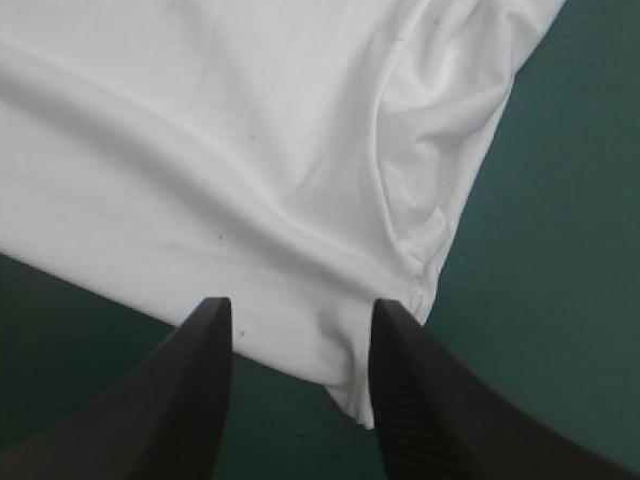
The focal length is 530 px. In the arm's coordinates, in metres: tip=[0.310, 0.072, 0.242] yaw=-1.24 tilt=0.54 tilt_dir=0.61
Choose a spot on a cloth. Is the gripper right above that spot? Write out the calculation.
Cloth: at (264, 136)
Where the gripper would land: (343, 306)
Gap right in the picture ≈ -0.045 m
Gap up in the picture ≈ 0.093 m
Picture right, in the arm's axes = (cos(yaw), sin(yaw)) = (cos(-1.24), sin(-1.24)) = (0.325, -0.946)
Picture up, in the arm's axes = (-sin(yaw), cos(yaw)) = (0.946, 0.325)
Move = gap right * picture right + gap up * picture up = -0.045 * (0.325, -0.946) + 0.093 * (0.946, 0.325) = (0.073, 0.073) m
New position = tip + move = (0.310, 0.072) + (0.073, 0.073) = (0.383, 0.145) m
Length of the move = sqrt(0.073^2 + 0.073^2) = 0.103 m
Lined up (within 0.02 m)? 0.103 >= 0.02, so no
